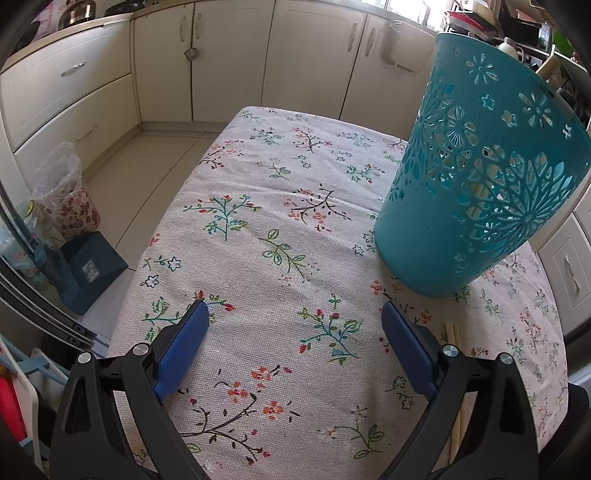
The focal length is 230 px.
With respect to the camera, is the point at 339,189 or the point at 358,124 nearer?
the point at 339,189

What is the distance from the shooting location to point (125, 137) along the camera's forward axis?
90.8 centimetres

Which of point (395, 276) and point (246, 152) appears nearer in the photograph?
point (395, 276)

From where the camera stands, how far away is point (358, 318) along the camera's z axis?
0.130 meters

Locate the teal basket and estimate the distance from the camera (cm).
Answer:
(477, 192), 8.1 cm

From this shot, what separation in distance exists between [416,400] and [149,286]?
0.178 m

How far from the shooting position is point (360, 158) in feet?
0.823

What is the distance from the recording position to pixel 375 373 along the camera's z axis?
109mm

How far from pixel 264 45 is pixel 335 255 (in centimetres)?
99.0

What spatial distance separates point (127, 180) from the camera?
0.777 metres

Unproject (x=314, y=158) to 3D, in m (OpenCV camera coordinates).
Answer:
(0.022, -0.087, 0.232)

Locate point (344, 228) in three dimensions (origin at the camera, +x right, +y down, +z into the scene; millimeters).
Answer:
(39, -9, 176)

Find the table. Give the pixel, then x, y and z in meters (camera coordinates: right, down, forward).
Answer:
(259, 229), at (-0.025, -0.008, 0.160)

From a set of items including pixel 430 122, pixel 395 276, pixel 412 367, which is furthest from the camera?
pixel 395 276

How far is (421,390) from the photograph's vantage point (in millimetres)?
61

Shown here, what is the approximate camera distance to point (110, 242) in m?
0.587

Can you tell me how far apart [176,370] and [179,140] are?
3.991 ft

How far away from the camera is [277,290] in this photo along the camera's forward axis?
0.134 m

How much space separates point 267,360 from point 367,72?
1.041 metres
